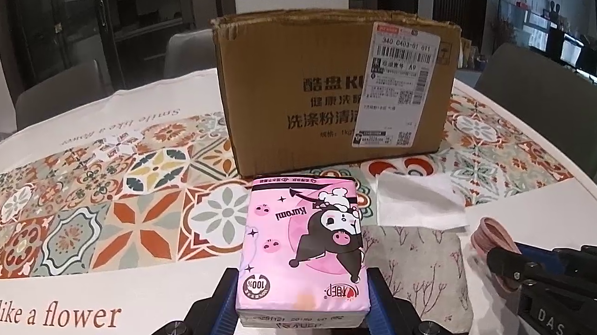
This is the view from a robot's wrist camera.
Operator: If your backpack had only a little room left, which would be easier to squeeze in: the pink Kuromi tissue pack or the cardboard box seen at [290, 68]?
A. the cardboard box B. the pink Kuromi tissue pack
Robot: B.
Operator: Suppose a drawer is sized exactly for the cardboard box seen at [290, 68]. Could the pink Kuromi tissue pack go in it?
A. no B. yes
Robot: B.
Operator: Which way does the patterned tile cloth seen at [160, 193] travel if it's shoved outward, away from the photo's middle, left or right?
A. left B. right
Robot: A.
